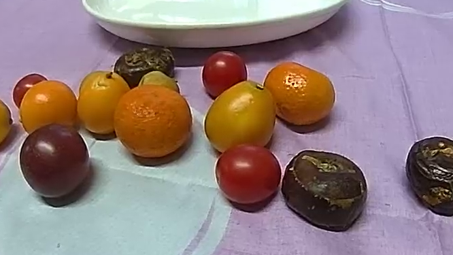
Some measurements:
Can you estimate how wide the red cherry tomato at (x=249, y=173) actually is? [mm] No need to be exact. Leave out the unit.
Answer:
31
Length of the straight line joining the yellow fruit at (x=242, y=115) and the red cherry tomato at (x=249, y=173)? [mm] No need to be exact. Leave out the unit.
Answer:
35
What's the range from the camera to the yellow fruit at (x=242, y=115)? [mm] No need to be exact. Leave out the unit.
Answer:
212
